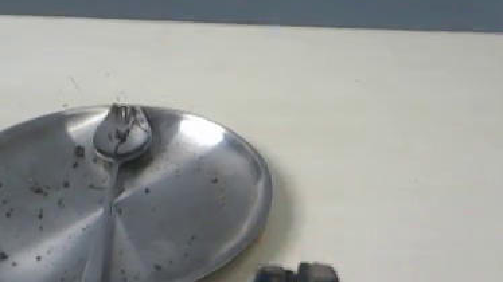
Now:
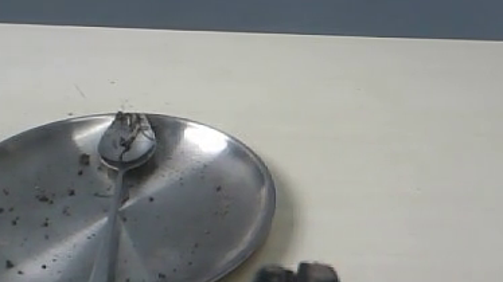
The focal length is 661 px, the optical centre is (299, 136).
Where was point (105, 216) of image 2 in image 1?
[100, 208]
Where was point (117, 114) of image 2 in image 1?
[112, 106]
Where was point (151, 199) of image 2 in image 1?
[147, 191]
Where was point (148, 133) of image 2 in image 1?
[143, 125]
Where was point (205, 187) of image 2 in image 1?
[200, 179]
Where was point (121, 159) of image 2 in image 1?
[117, 151]
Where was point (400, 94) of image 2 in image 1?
[397, 87]
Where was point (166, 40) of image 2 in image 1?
[162, 33]
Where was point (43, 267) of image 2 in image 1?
[38, 259]
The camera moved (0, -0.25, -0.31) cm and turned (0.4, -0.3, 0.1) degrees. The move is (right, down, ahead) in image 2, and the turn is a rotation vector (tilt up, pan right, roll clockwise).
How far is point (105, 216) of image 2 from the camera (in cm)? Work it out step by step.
Match in image 1: (100, 208)
Lens distortion: small
With the camera's turn undone = (100, 208) rotated by (-0.4, 0.3, -0.1) degrees = (104, 213)
Shift in y = 213 - 216 = -3 px, too small to triangulate
Estimated depth: about 42.0 cm
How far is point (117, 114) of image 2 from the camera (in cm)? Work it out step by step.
Match in image 1: (112, 106)
Lens distortion: small
With the camera's turn undone = (112, 106) rotated by (-0.4, 0.3, -0.1) degrees = (116, 111)
Shift in y = 111 - 114 = -3 px, too small to triangulate
Estimated depth: about 49.4 cm
